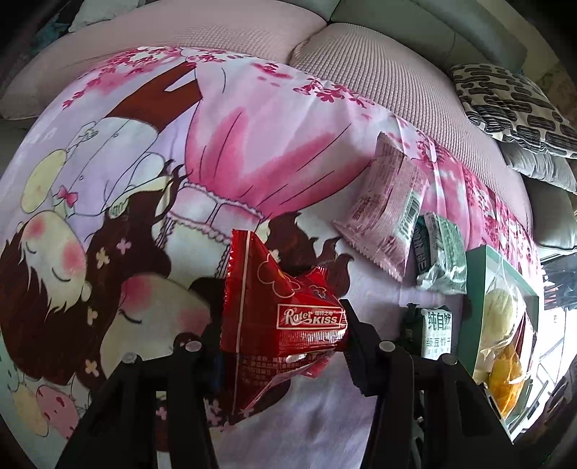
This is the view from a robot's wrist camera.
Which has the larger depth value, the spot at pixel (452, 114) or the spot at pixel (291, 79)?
the spot at pixel (452, 114)
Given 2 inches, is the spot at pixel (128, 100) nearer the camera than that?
nope
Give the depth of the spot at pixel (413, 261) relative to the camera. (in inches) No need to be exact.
6 inches
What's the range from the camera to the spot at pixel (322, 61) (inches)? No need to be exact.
10 inches
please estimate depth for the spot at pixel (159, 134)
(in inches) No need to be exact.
5 inches
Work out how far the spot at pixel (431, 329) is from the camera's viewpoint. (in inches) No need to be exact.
5 inches
